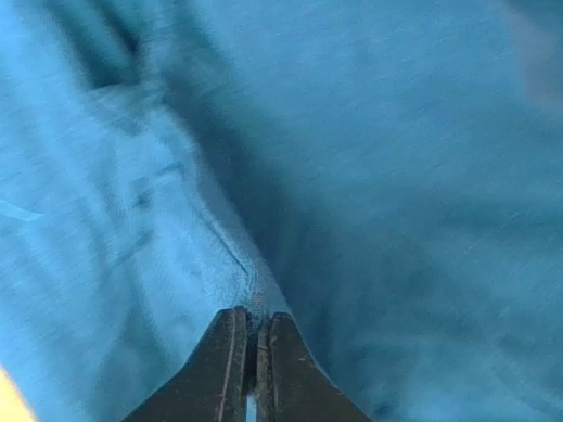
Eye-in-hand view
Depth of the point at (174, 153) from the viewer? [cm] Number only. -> 18.8
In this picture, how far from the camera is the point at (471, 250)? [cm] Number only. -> 18.0
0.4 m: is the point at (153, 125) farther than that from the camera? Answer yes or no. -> No
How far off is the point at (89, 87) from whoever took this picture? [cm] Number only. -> 18.7
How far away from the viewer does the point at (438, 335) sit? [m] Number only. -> 0.184
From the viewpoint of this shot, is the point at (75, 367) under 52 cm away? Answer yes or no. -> Yes
